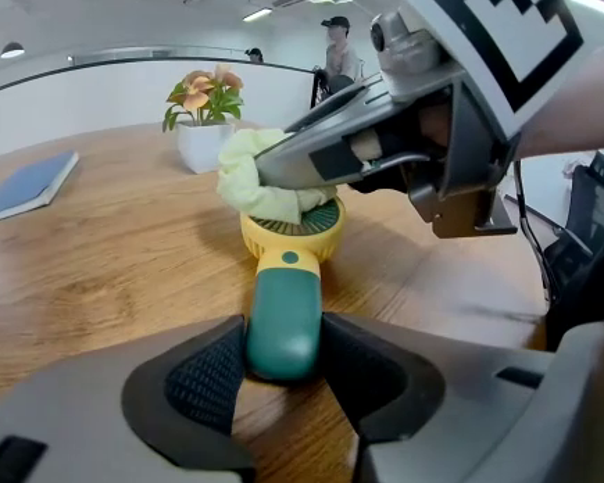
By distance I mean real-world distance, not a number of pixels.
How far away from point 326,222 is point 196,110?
0.218m

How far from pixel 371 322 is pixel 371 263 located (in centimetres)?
9.2

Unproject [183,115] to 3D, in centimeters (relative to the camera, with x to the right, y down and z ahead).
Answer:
(-15.5, -16.5, 22.1)

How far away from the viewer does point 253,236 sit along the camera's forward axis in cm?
13.1

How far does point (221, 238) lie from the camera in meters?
0.170

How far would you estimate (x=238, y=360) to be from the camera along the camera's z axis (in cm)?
10.4

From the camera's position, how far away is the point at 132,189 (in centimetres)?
20.6

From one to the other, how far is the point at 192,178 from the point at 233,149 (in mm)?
161

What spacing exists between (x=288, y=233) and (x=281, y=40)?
5.725 metres

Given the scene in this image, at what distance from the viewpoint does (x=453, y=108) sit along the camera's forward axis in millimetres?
65

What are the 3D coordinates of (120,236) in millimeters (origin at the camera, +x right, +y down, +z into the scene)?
(-156, 0, 144)

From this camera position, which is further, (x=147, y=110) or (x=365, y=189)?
(x=147, y=110)

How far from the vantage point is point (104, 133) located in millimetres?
416

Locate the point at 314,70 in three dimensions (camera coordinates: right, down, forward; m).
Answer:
(0.085, -0.880, 0.881)

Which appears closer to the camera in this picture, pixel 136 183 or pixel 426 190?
pixel 426 190

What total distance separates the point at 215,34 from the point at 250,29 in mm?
861

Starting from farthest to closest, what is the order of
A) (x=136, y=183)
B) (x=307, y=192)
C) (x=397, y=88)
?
(x=136, y=183) → (x=307, y=192) → (x=397, y=88)

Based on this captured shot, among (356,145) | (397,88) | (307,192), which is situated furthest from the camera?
(307,192)

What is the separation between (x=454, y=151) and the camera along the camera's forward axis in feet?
0.247

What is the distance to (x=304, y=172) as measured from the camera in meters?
0.115

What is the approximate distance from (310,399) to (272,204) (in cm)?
11.0

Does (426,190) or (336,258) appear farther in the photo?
(336,258)

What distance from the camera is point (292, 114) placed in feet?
3.146
